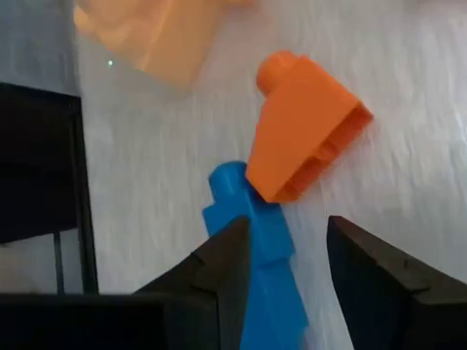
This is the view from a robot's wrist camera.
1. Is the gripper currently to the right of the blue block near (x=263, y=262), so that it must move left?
yep
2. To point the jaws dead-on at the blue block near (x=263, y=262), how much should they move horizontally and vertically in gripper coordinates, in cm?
The sideways and vertical offset from the gripper's axis to the blue block near (x=263, y=262) is 1.0 centimeters to the left and 4.0 centimeters down.
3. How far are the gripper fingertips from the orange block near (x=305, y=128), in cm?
The gap is 5.4 centimeters.
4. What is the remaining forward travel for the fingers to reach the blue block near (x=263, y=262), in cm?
Around 3.4 centimeters to go.
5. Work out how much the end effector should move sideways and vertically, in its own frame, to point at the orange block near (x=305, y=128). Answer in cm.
It's 0.9 centimeters to the right and 2.4 centimeters up in the gripper's frame.
